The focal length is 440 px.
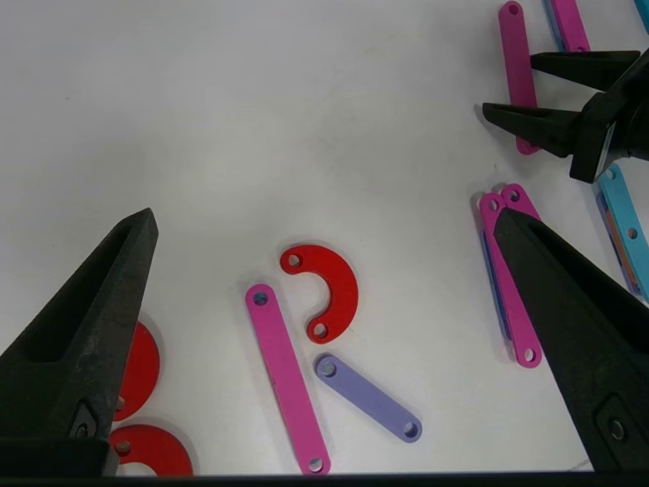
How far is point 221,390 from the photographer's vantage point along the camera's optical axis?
0.923 feet

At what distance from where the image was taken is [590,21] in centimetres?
38.9

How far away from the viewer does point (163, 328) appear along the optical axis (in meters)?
0.28

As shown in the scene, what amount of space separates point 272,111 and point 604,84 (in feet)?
0.81

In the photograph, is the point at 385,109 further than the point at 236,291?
Yes

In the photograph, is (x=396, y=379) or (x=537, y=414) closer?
(x=396, y=379)

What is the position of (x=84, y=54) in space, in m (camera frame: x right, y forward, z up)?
(-0.167, 0.288, 0.131)

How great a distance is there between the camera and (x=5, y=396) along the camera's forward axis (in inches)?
2.51

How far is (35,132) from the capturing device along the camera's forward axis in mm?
274

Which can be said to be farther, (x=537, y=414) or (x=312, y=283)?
(x=537, y=414)

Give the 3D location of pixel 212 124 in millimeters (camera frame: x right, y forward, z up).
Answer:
(-79, 302, 84)

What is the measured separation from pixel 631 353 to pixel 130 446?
27.1 cm

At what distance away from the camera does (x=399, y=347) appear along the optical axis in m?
0.31

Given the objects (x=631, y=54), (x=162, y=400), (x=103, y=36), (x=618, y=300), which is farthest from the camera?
(x=631, y=54)

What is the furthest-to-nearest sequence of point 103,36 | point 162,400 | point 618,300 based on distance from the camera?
point 103,36
point 162,400
point 618,300

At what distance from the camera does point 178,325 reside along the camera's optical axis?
0.28 meters

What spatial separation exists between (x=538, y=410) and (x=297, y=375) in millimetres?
186

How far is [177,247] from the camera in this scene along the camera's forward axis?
0.937 ft

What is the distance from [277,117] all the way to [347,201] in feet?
0.26

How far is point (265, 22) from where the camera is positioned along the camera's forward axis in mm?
321

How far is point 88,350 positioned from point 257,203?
0.758 ft

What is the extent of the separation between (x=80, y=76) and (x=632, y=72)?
0.35 metres

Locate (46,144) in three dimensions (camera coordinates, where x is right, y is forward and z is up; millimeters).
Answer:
(-185, 275, 66)
